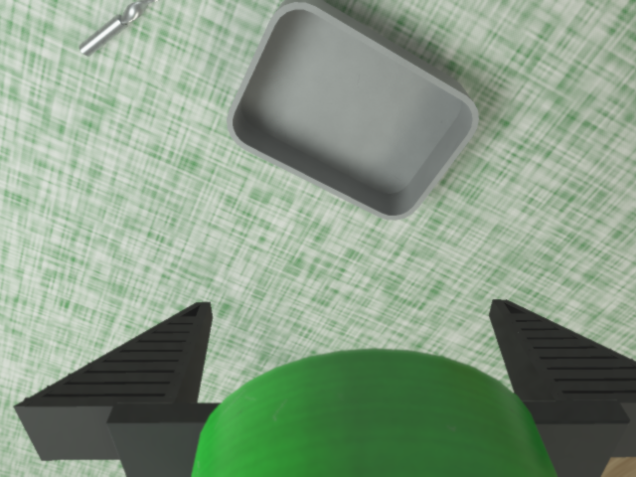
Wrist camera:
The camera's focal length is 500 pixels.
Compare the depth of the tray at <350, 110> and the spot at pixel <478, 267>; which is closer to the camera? Should be the tray at <350, 110>.
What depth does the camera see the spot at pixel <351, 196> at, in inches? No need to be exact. I'd say 13in.
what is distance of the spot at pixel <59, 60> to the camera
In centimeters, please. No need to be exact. The depth is 33cm.
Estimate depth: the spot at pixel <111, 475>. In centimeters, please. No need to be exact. I'd estimate 59cm.
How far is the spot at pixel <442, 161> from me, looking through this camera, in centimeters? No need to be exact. I'd estimate 33cm.
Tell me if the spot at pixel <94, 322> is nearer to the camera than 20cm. no
